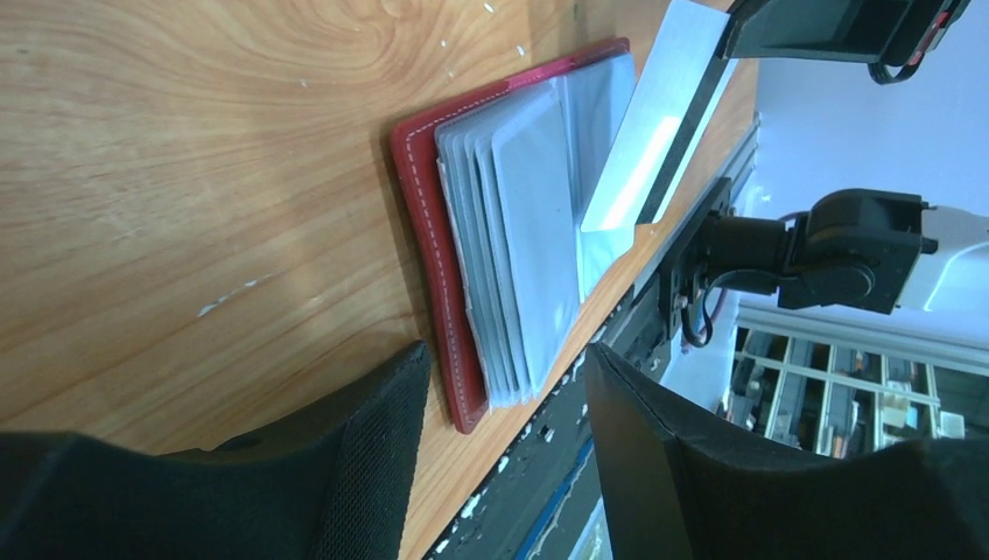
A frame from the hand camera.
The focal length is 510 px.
### Robot, how far forward along the approach axis is the pocket at (531, 258) from your fingertips?
around 2.6 centimeters

### Lateral offset, tool tip to the pocket at (531, 258)?
right 0.9 centimeters

